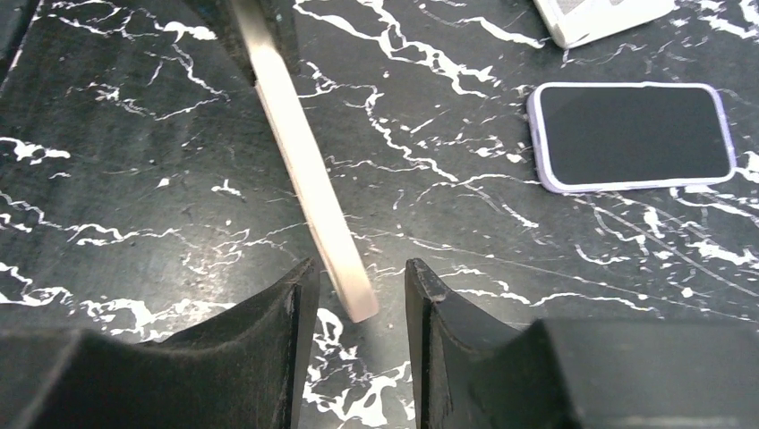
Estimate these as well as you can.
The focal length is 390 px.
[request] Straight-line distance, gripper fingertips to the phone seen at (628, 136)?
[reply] 22.7 centimetres
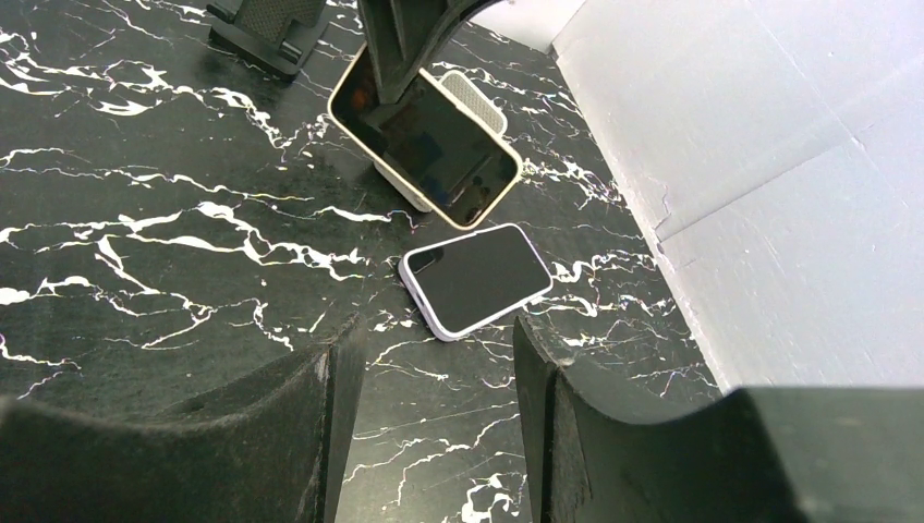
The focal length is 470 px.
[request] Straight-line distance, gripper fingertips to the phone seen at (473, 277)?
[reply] 24.2 centimetres
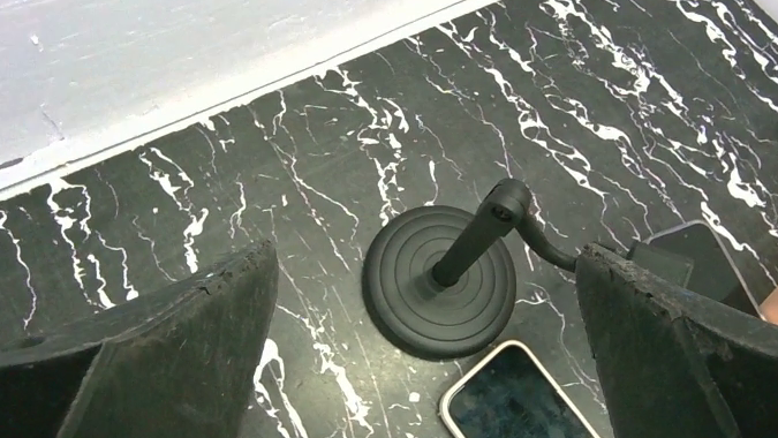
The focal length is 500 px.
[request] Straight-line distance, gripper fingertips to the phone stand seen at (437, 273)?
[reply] 19.2 centimetres
